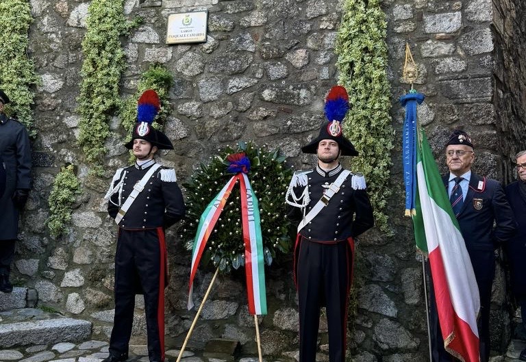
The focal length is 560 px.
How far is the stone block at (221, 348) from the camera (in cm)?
469.5
